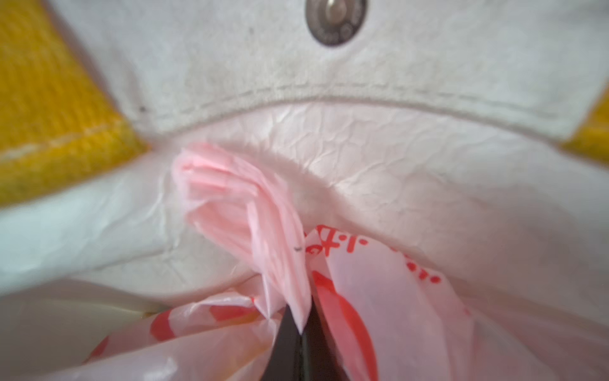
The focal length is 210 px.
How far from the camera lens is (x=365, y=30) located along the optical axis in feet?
0.186

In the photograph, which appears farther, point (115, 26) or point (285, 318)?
point (285, 318)

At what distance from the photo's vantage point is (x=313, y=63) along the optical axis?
60 mm

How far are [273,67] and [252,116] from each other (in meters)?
0.014

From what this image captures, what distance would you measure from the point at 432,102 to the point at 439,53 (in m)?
0.011

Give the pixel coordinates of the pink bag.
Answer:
(237, 204)

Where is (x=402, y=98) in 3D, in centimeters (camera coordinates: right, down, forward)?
(2.9, -2.3, 6.1)

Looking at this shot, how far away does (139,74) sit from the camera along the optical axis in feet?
0.173

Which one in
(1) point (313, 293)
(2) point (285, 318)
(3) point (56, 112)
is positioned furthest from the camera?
(1) point (313, 293)

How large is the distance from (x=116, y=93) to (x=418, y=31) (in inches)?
3.08

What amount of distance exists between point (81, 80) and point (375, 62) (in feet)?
0.244

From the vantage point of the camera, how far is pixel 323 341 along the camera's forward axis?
6.6cm

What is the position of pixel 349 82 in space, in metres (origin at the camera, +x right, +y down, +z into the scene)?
(0.014, -0.028, 0.061)

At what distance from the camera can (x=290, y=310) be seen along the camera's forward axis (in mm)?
79

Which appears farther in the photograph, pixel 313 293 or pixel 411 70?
pixel 313 293

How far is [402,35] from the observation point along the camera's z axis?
56 millimetres

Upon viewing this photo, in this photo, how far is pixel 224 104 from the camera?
0.059 m

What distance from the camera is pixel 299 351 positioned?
66 mm
